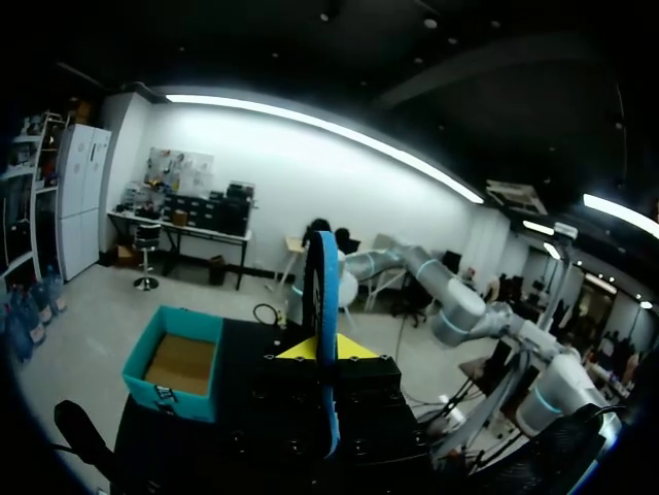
- Point (164, 363) or point (353, 141): which one is farther away from the camera?
1) point (353, 141) 2) point (164, 363)
- 1
- Could you figure out which of point (203, 329) and point (194, 165) is farther away?
1) point (203, 329) 2) point (194, 165)
- 2
- How far does the camera sit from point (297, 202)?
1) 5.92 m 2) 10.85 m 3) 19.88 m 4) 3.23 m
- 4
